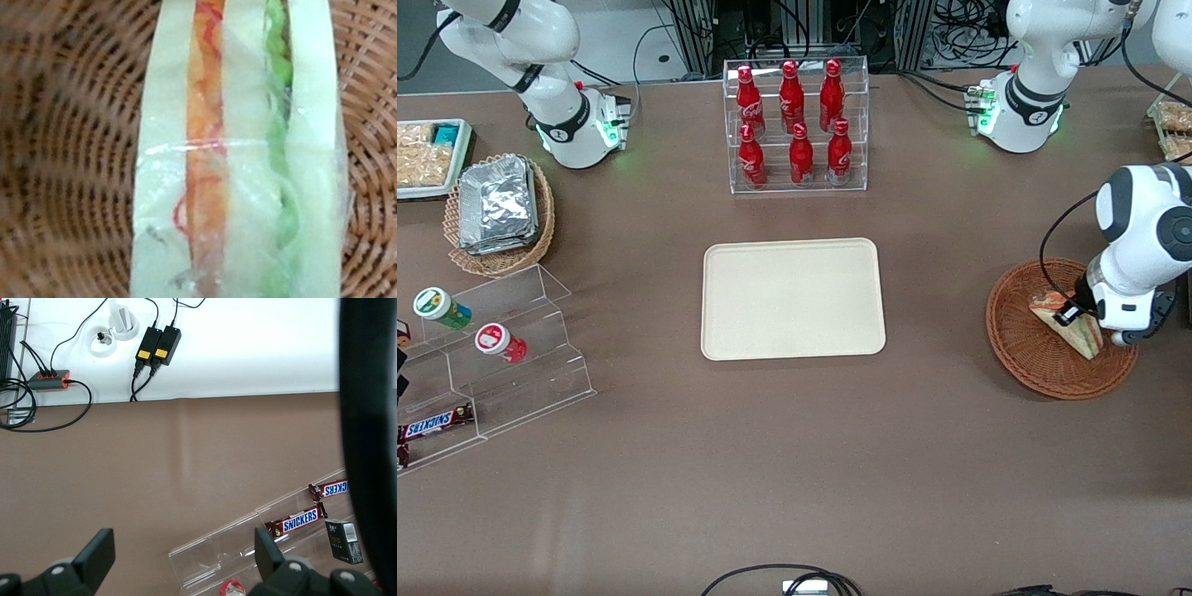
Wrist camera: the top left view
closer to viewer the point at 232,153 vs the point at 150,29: the point at 232,153
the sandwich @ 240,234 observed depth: 120 mm
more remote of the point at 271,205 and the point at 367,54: the point at 367,54
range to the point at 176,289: 118 mm
